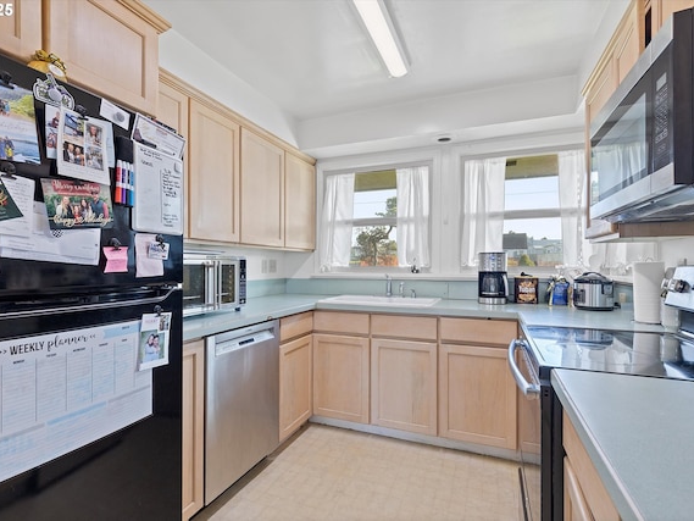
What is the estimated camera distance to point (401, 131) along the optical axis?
2849mm

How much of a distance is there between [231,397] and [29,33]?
62.6 inches

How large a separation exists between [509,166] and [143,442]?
9.59ft

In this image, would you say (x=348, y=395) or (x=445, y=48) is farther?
(x=348, y=395)

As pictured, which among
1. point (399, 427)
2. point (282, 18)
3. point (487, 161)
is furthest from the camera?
point (487, 161)

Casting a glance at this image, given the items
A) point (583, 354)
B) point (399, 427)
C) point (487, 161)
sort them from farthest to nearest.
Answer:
point (487, 161) → point (399, 427) → point (583, 354)

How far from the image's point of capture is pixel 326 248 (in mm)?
3364

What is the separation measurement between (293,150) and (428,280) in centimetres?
155

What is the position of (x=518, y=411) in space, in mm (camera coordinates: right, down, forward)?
(985, 868, 2069)

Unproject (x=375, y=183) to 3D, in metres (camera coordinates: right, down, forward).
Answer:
(0.25, -0.70, 3.30)

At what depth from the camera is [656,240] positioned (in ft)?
5.99

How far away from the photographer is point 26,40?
1.05 m

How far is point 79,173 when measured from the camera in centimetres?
101

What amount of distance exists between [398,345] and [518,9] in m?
2.01

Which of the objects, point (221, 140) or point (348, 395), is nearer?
point (221, 140)

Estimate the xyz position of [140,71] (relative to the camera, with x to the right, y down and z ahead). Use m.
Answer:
(-0.81, -0.74, 1.42)

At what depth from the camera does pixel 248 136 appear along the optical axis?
7.97 ft

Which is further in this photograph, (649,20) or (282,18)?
(282,18)

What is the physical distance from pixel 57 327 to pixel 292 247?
6.73 ft

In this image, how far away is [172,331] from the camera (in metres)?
1.35

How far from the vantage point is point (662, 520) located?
42 cm

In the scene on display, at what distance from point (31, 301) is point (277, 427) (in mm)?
1631

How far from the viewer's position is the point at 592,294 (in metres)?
2.13
